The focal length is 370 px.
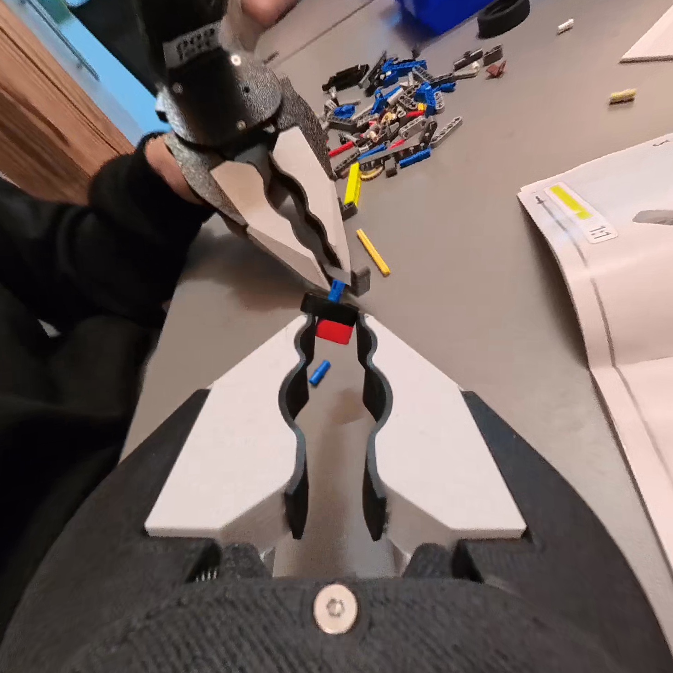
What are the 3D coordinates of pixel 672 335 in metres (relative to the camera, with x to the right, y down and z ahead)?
(0.122, 0.000, 0.134)

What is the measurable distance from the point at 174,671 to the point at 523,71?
15.16 inches

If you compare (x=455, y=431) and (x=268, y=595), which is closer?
(x=268, y=595)

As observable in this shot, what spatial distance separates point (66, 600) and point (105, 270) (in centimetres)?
38.2

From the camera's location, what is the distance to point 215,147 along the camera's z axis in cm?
22.7

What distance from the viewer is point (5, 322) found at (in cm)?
29.6

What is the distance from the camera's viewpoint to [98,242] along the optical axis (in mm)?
359

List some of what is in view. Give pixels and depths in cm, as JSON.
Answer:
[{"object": "blue pin", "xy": [336, 290], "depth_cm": 14.8}, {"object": "black sleeve", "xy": [13, 267], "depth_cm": 34.4}]

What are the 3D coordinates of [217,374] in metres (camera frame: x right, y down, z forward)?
(-0.083, 0.028, 0.258)

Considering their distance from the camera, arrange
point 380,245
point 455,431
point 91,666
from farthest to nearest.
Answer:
1. point 380,245
2. point 455,431
3. point 91,666

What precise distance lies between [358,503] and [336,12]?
823mm

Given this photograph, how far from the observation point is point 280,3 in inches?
34.26

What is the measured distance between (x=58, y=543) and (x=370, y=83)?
461 mm

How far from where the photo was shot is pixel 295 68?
0.60 m

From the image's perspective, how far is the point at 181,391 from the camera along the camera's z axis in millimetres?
267

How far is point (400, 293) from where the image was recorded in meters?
0.22

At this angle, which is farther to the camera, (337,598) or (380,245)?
(380,245)

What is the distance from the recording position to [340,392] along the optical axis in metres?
0.20
